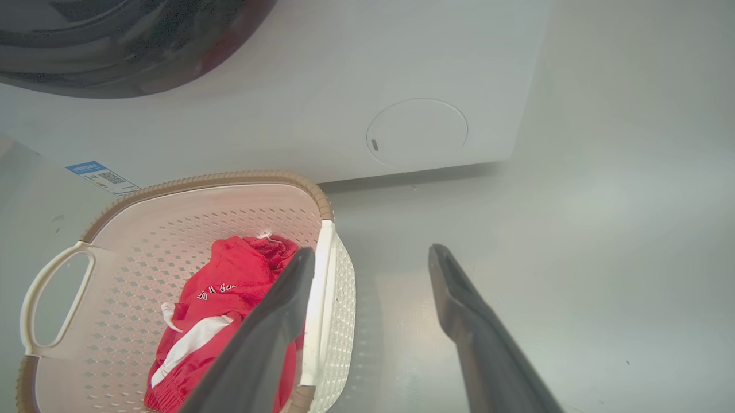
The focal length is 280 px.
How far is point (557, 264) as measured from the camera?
27.5cm

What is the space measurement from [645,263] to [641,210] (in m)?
0.050

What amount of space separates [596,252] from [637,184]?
0.078 metres

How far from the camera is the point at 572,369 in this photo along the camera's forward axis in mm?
243

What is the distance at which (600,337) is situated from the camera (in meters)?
0.240

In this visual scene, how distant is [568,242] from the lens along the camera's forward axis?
0.277 m

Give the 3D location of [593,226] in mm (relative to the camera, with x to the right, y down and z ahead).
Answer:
(222, -2, 270)

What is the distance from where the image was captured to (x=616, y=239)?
10.14 inches

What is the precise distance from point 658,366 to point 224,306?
407 mm

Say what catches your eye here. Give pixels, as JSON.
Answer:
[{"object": "basket", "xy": [190, 229]}]

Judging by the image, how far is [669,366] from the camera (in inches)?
8.31

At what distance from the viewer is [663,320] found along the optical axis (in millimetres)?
222

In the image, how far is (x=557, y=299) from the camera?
26.6 centimetres

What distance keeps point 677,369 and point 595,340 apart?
5.8 centimetres

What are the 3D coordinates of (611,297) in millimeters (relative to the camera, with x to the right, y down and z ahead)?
(220, 61, 246)
